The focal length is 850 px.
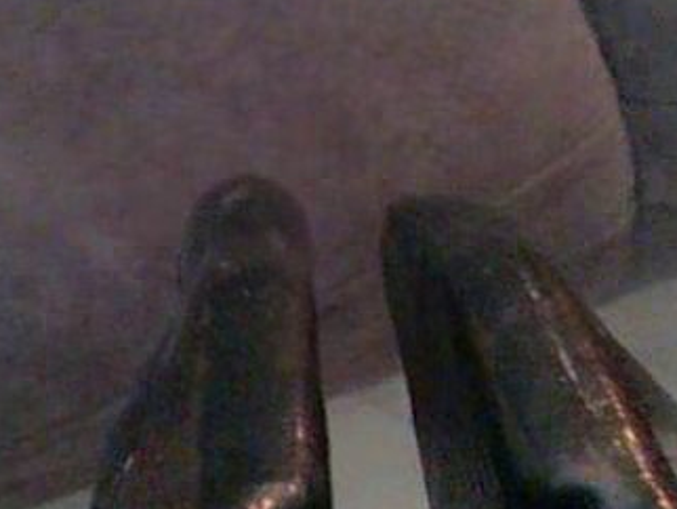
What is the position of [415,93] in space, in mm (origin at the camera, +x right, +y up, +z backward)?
(25, 53, -273)

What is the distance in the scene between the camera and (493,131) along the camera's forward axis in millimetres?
282

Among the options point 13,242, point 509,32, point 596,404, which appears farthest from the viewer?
point 509,32

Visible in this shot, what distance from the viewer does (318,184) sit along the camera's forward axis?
0.263 m

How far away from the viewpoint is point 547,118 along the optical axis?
29.0cm

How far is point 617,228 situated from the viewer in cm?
32.7

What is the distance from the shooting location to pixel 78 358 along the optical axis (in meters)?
0.257

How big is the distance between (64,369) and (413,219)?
7.64 inches

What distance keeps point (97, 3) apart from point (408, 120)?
4.15 inches

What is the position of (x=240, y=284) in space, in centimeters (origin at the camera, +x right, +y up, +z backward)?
(-0.8, -0.2, -7.3)

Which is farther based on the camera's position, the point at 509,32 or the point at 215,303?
the point at 509,32

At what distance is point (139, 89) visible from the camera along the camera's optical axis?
0.253 metres

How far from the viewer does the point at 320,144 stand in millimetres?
264

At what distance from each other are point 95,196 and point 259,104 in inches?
2.29

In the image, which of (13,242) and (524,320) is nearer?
(524,320)

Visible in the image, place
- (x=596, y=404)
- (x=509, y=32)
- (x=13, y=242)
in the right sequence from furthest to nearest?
(x=509, y=32) → (x=13, y=242) → (x=596, y=404)

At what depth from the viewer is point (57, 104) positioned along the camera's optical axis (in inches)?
9.74

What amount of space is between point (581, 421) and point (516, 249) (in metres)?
0.019

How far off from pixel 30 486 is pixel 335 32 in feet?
0.599

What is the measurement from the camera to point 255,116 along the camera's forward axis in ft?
0.852

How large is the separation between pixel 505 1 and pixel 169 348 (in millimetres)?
246

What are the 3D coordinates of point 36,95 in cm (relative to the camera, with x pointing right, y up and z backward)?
(-9.1, 4.9, -24.7)

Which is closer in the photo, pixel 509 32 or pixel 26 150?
pixel 26 150
